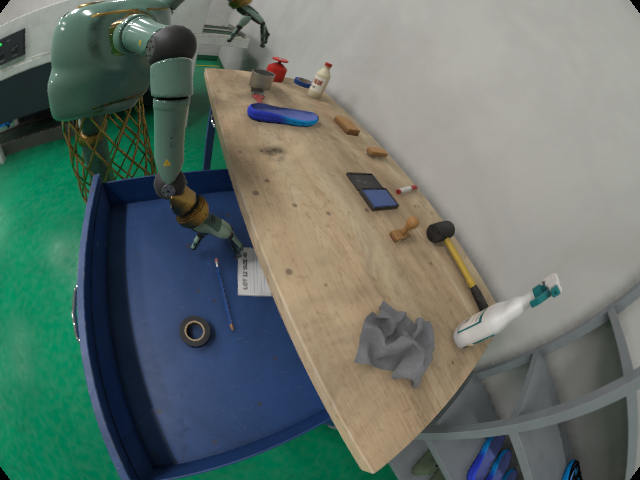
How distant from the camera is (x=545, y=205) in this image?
0.457m

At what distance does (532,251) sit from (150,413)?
3.342 ft

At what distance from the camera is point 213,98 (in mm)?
667

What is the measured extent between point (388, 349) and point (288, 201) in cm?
35.1

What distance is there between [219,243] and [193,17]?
1959 mm

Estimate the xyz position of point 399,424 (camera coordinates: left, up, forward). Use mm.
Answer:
(-132, -307, 293)

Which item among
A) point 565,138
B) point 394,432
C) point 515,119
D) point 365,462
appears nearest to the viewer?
point 365,462

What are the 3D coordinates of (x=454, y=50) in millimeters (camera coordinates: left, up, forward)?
(-481, 677, 553)

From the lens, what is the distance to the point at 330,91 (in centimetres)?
113.2

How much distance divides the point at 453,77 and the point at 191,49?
815 millimetres

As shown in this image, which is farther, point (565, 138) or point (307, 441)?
point (307, 441)

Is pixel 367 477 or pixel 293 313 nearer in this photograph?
pixel 293 313

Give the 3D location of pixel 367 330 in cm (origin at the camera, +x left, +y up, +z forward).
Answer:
(-8.0, -15.3, 37.5)

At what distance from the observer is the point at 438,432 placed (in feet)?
1.423

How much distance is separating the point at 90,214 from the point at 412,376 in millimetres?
680

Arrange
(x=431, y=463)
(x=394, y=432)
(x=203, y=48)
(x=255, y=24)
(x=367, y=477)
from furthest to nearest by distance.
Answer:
(x=203, y=48) → (x=255, y=24) → (x=367, y=477) → (x=431, y=463) → (x=394, y=432)

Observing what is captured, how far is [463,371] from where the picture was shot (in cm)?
40.4

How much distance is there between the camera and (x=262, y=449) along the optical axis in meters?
0.261

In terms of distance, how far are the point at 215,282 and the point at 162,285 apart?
0.401 feet

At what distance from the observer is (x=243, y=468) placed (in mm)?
684

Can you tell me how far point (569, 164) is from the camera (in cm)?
36.6

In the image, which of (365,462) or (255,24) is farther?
(255,24)

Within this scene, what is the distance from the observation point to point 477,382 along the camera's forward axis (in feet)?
2.079
